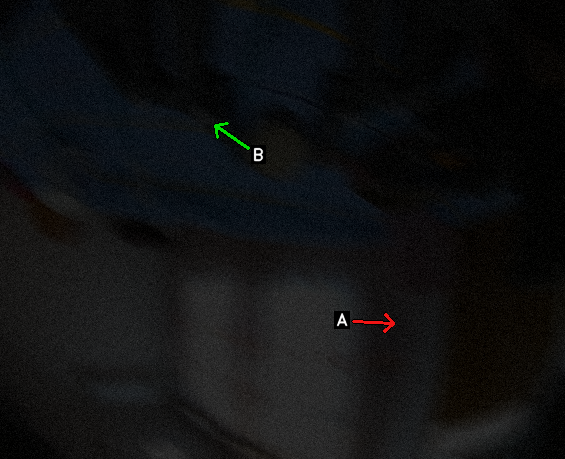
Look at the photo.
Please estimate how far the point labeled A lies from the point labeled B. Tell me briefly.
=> Straight line: 1.15 m.
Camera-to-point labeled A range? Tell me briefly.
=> Roughly 0.88 m from the viewpoint.
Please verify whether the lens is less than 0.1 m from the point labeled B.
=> yes
